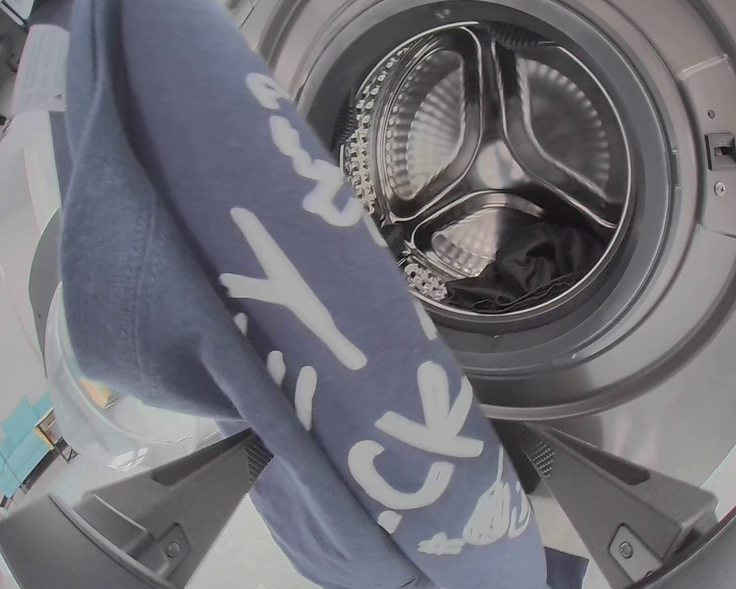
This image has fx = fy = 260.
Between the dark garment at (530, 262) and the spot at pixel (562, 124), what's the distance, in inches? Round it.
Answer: 10 inches.
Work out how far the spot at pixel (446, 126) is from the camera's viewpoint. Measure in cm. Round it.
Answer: 37 centimeters.
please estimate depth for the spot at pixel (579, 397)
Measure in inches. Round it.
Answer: 7 inches.
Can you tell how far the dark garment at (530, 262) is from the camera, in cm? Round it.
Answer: 25 centimeters.
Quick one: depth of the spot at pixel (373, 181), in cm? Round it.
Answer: 50 centimeters.
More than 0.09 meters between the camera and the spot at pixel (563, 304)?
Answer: Yes.
